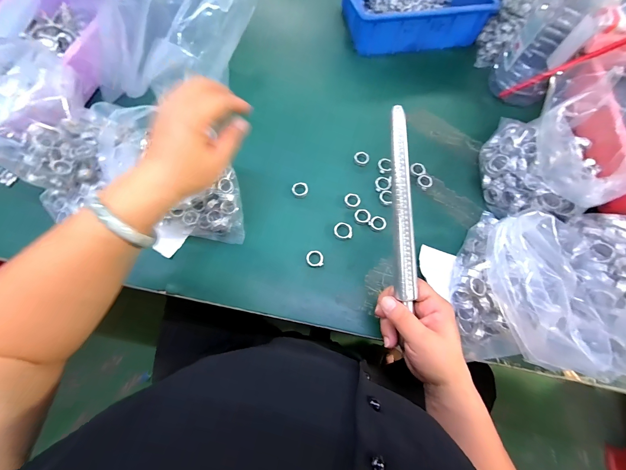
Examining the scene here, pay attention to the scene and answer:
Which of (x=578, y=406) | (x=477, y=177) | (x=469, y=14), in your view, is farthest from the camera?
(x=578, y=406)

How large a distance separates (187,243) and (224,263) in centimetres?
5.8

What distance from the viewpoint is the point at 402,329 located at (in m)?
0.27

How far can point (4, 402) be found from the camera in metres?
0.18

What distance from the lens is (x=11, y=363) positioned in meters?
0.20

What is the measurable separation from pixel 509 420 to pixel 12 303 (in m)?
1.32

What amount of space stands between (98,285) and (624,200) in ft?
1.98

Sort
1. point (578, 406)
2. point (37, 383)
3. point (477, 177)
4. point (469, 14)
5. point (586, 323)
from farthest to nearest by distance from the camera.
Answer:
point (578, 406)
point (469, 14)
point (477, 177)
point (586, 323)
point (37, 383)

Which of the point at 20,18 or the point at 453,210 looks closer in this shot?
the point at 453,210

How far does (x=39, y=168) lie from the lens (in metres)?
0.35

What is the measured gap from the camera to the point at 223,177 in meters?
0.38

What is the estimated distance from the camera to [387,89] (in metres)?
0.48

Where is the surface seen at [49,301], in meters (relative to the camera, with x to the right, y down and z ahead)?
(-0.217, 0.055, 0.227)

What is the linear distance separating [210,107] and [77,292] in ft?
0.66

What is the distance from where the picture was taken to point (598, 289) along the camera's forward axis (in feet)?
0.96

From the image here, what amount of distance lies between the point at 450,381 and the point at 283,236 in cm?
24.2

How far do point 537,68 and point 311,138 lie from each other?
390 mm

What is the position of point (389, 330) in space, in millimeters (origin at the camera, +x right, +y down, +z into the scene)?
(83, 102, 297)

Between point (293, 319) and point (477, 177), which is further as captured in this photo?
point (477, 177)

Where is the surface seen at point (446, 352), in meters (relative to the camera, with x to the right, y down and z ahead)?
(0.129, 0.113, 0.266)

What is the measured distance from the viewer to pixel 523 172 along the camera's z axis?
1.182 ft

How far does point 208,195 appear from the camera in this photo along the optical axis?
0.37 meters
